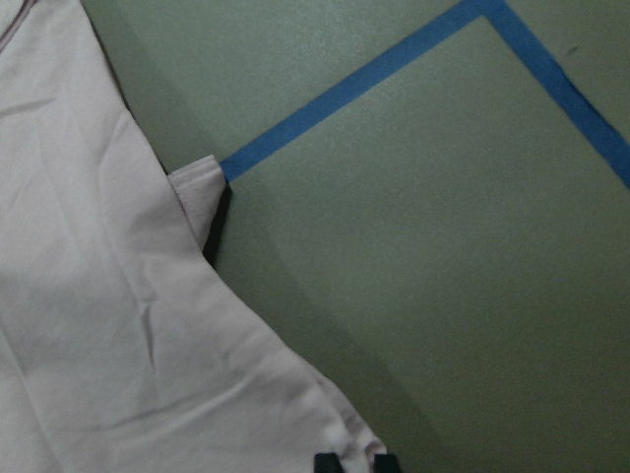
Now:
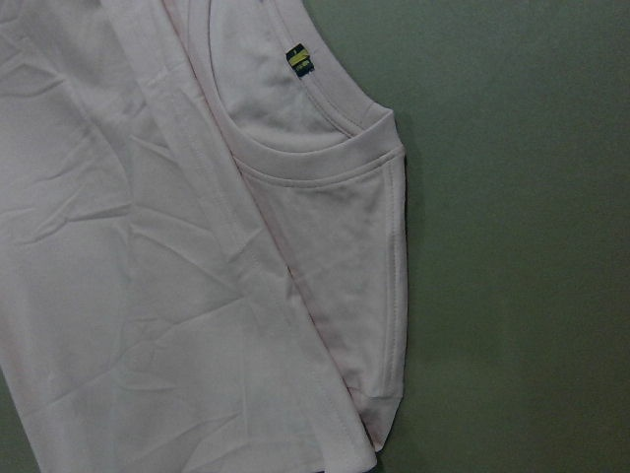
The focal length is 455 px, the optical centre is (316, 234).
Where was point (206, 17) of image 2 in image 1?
out of view
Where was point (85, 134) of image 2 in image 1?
out of view
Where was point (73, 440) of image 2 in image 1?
out of view
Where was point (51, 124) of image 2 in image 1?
out of view
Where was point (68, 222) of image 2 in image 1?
out of view
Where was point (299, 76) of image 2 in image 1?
out of view
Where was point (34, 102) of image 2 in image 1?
out of view
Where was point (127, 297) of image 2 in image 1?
out of view
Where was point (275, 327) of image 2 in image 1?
out of view
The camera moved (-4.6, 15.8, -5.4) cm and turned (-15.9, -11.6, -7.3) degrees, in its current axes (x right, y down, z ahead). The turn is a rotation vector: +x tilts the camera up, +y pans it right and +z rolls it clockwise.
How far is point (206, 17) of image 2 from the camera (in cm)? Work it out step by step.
Same point in image 1: out of view, so can't triangulate
Depth ≈ 28.9 cm
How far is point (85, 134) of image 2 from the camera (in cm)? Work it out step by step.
Same point in image 1: out of view, so can't triangulate
Depth ≈ 33.3 cm
